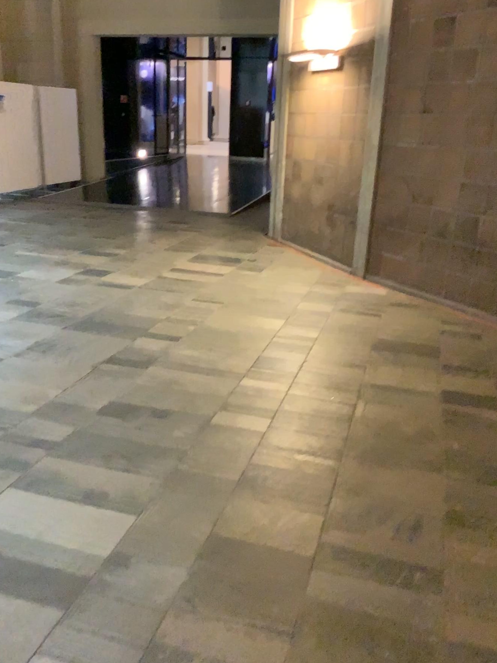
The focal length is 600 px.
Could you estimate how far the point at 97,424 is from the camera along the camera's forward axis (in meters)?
3.09

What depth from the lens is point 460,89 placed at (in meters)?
4.67

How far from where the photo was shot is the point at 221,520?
2.42m

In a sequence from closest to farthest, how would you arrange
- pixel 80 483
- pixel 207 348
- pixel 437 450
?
pixel 80 483, pixel 437 450, pixel 207 348

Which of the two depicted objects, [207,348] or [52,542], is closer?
[52,542]

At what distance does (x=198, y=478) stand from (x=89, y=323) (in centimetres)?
218

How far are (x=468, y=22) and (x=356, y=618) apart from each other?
4374mm

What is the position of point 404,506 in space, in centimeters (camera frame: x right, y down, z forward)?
(66, 74, 256)

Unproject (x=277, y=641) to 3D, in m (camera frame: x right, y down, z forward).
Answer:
(0.09, 0.95, 1.87)

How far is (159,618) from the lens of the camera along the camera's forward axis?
193 cm

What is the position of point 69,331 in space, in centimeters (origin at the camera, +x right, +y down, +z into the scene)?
(-129, 0, 432)

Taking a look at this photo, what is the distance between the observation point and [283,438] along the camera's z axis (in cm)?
305

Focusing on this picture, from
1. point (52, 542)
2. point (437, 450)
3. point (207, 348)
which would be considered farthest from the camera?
point (207, 348)

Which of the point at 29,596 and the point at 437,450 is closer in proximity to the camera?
the point at 29,596

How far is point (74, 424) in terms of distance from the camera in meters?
3.08

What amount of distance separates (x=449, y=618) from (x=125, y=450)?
157 centimetres

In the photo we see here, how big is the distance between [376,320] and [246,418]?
6.83 ft

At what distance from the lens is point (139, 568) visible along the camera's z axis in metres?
2.14

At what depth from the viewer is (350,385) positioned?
3710mm

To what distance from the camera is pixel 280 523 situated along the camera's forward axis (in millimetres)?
2419

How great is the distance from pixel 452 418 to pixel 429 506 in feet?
2.94

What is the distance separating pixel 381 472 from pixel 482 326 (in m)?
2.47
